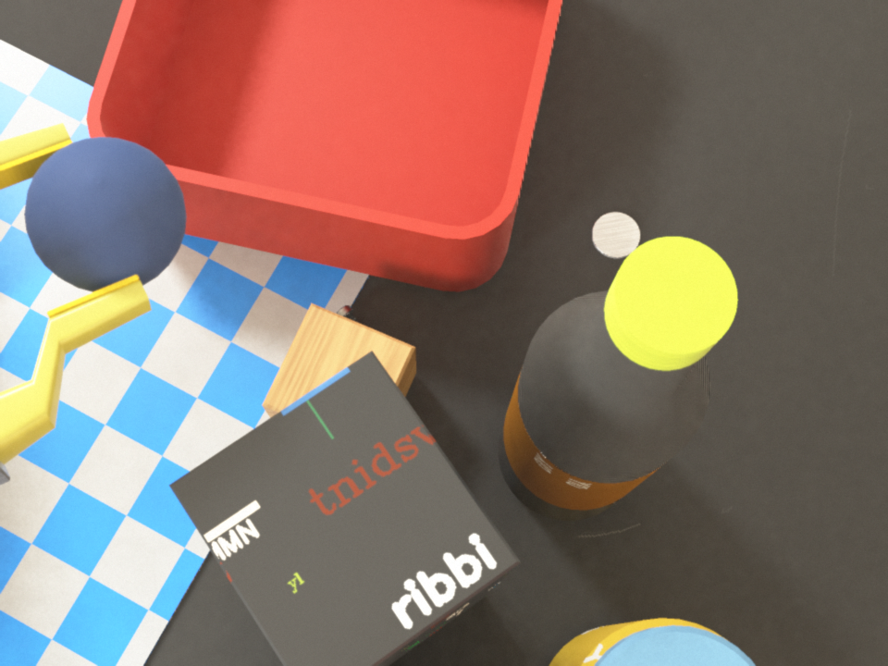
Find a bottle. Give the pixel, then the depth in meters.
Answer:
(616, 381), 0.322 meters

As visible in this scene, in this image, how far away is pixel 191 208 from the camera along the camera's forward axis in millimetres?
494

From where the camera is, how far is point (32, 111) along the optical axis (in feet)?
1.789

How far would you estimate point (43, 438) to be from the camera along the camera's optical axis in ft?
1.657

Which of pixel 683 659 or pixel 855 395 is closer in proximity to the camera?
pixel 683 659

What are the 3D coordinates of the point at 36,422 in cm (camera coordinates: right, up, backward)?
(-9.6, -2.1, -27.5)

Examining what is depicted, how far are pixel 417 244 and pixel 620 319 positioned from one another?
0.197 metres

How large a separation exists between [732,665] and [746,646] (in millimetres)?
130

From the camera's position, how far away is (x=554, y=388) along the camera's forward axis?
0.356 metres

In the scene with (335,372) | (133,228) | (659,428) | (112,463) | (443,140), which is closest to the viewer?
(133,228)

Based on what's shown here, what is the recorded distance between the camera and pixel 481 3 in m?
0.560

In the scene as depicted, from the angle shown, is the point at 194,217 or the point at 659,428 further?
the point at 194,217

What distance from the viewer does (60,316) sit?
28.5 cm

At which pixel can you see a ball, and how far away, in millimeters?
[104,213], 281 millimeters

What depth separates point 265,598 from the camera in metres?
0.304

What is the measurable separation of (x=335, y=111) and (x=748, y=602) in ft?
0.934

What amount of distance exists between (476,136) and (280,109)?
9.2cm

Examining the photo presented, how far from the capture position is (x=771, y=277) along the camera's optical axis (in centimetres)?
53.1

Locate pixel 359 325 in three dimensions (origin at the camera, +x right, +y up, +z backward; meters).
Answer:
(-0.034, 0.003, -0.473)
